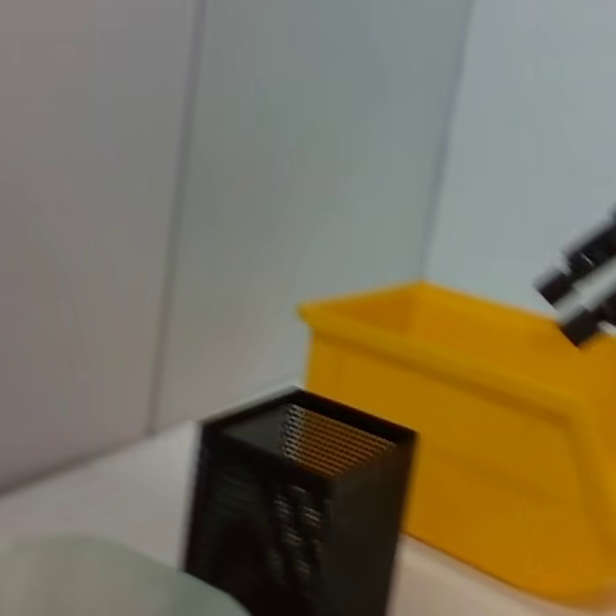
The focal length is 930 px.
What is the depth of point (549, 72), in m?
0.89
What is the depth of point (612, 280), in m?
0.89
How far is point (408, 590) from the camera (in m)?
0.50
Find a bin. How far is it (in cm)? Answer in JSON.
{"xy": [521, 447], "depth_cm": 48.6}
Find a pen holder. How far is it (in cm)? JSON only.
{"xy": [292, 503], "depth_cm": 37.3}
